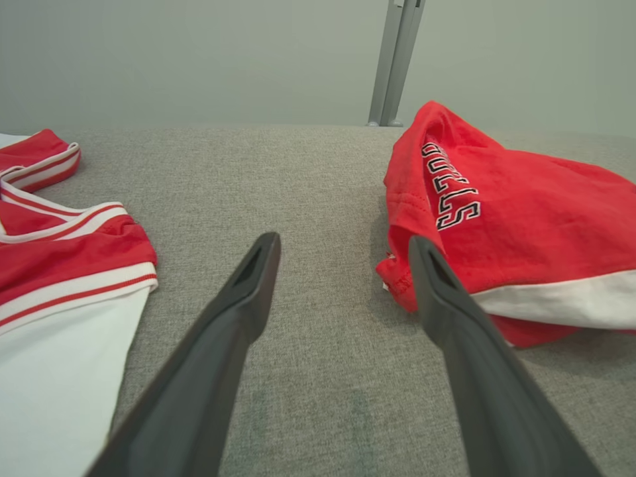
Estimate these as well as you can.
- depth separation the spot at pixel (355, 169) to the spot at pixel (194, 89): 24.1 cm
- nearer of the spot at pixel (217, 234) and the spot at pixel (461, 82): the spot at pixel (217, 234)
- dist the spot at pixel (152, 108) to the spot at pixel (217, 234): 42.7 cm
- depth reading for the spot at pixel (152, 108): 52.0 cm
- the spot at pixel (473, 244) z-depth: 16.0 cm
- the spot at pixel (421, 75) z-depth: 63.5 cm
